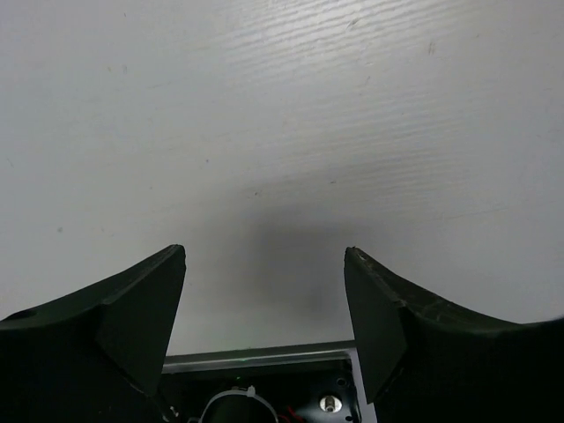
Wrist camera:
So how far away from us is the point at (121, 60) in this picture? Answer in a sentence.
From the viewpoint of this photo, the point at (121, 60) is 23 cm away.

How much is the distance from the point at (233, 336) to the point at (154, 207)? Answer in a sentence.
The distance separating the point at (233, 336) and the point at (154, 207) is roughly 13 cm.

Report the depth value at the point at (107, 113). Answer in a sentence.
Looking through the camera, the point at (107, 113) is about 25 cm away.

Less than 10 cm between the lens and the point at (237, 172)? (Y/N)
N

